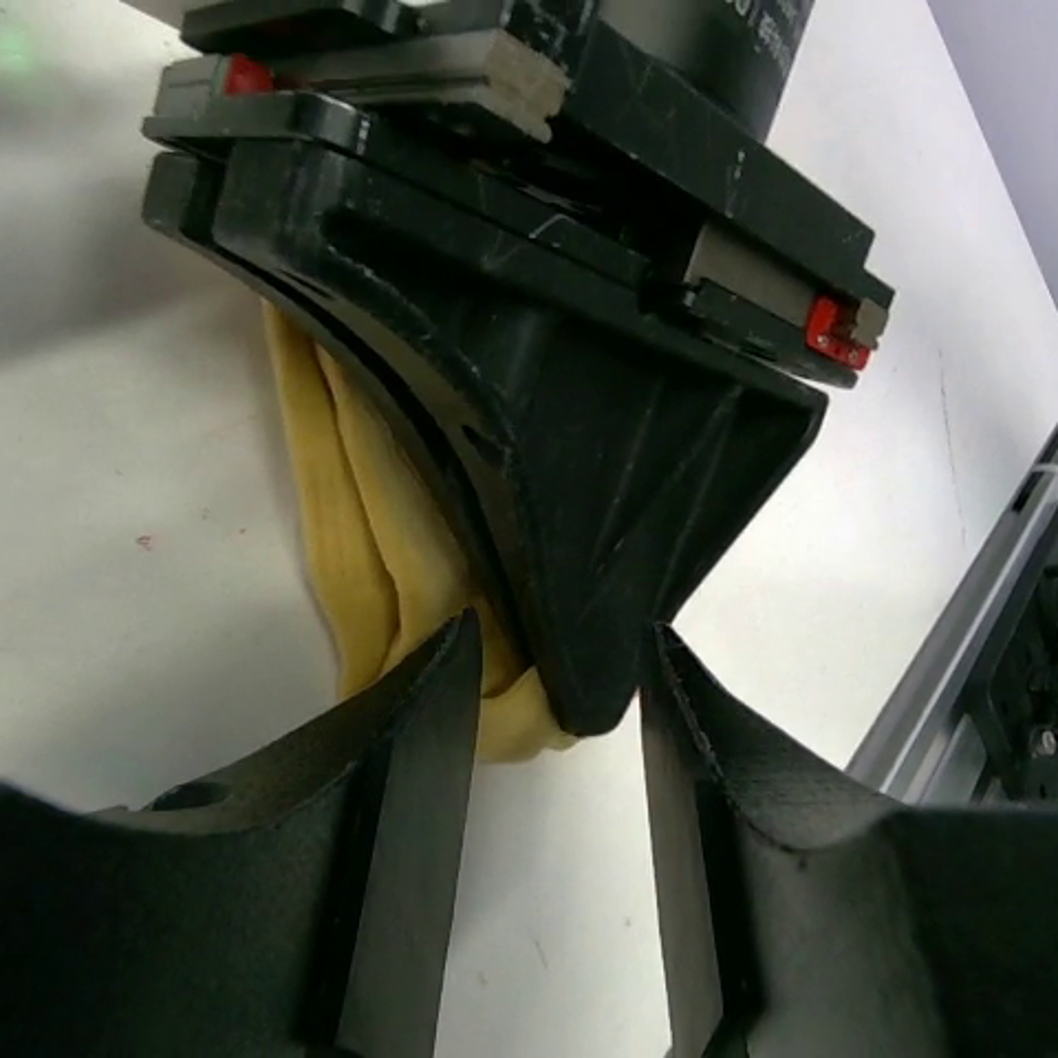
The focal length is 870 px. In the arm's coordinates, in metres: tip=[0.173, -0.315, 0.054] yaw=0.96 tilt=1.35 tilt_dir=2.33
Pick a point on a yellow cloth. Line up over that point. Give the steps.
Yellow cloth: at (391, 574)
Where the gripper would land: (557, 637)
Error right in the picture ≈ -0.018 m
Error up in the picture ≈ 0.015 m
Picture right, in the arm's axes = (cos(yaw), sin(yaw)) = (cos(0.96), sin(0.96)) = (0.574, 0.819)
Picture up, in the arm's axes = (-sin(yaw), cos(yaw)) = (-0.819, 0.574)
Move = error right × picture right + error up × picture up = -0.018 × (0.574, 0.819) + 0.015 × (-0.819, 0.574) = (-0.023, -0.006) m
New position = tip + move = (0.173, -0.315) + (-0.023, -0.006) = (0.150, -0.321) m
Length of the move = √((-0.023)² + (-0.006)²) = 0.024 m
Lined up before the move (within 0.02 m)? 0.024 ≥ 0.02, so no
